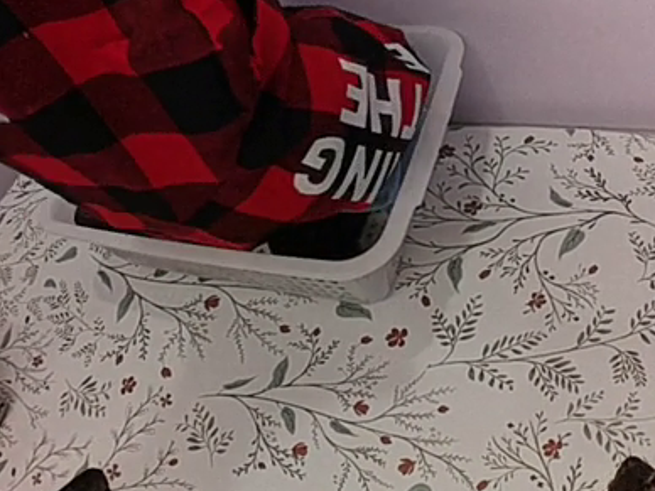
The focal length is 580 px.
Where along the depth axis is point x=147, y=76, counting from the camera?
Point x=147, y=76 lies at roughly 0.240 m from the camera.
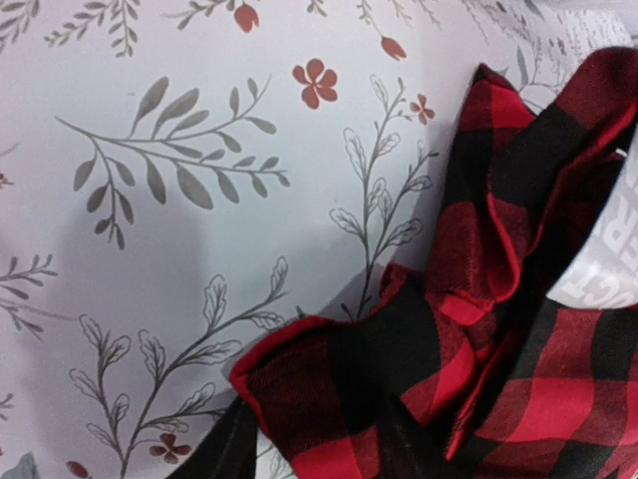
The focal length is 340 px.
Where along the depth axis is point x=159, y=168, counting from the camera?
Point x=159, y=168 lies at roughly 0.082 m from the camera.
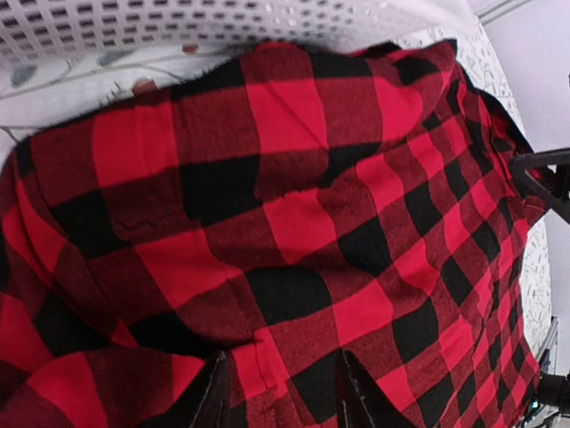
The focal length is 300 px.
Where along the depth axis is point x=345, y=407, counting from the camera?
Point x=345, y=407 lies at roughly 0.078 m from the camera.
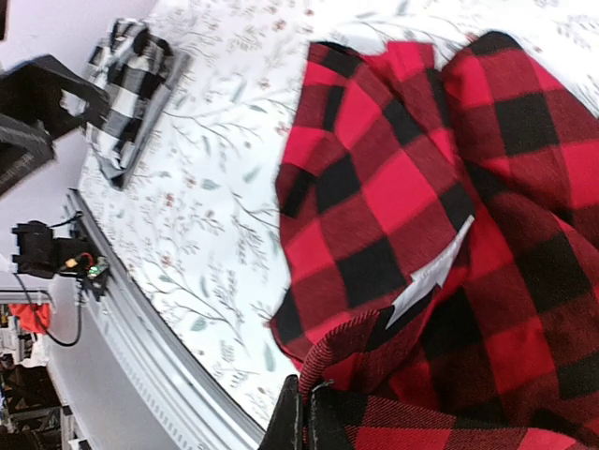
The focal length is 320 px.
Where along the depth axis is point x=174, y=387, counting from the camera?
Point x=174, y=387 lies at roughly 0.348 m from the camera.
